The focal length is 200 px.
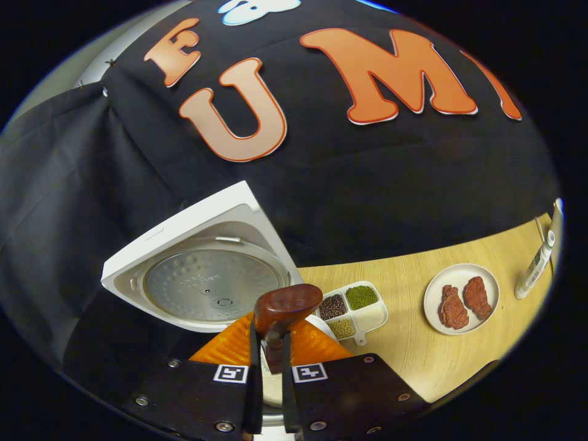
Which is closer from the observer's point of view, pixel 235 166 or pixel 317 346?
pixel 317 346

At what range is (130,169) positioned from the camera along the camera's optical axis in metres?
0.604

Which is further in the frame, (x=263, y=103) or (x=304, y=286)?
(x=263, y=103)

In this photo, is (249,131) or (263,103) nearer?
(263,103)

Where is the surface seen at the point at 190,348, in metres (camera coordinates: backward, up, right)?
(-0.636, -0.695, -0.464)

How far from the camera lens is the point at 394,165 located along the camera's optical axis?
0.429 meters

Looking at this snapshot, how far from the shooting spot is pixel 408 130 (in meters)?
0.357

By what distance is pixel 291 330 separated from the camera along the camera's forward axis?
0.340ft

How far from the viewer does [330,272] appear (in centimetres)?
59.0

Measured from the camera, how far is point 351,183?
19.76 inches

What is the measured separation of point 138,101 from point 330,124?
732mm

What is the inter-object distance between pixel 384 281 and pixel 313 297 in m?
0.479

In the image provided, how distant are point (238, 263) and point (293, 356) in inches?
5.77

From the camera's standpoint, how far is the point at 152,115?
476mm

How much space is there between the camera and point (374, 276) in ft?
1.651

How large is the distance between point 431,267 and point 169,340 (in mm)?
1021

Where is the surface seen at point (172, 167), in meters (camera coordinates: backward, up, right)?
(-0.630, 0.240, -0.465)

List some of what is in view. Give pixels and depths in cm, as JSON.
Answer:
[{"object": "glossy wooden spoon", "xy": [285, 309], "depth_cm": 8.0}]
